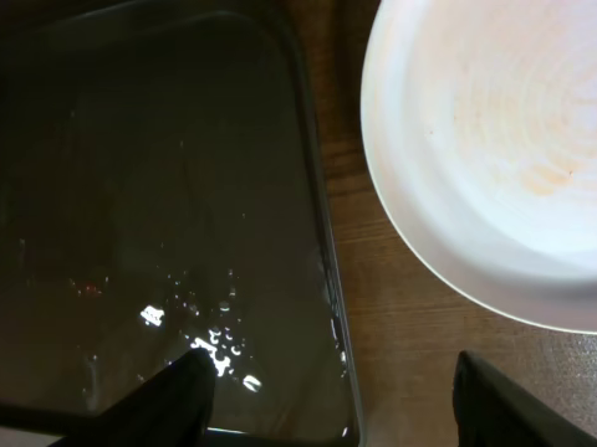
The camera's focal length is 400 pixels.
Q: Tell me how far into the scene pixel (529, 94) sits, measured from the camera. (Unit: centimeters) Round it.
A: 17
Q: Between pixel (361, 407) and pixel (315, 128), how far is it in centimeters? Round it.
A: 18
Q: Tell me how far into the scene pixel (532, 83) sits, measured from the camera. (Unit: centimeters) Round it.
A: 16
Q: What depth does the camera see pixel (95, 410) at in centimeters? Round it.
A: 36
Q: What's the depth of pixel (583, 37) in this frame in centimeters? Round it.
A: 15
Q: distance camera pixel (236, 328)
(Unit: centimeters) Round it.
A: 27
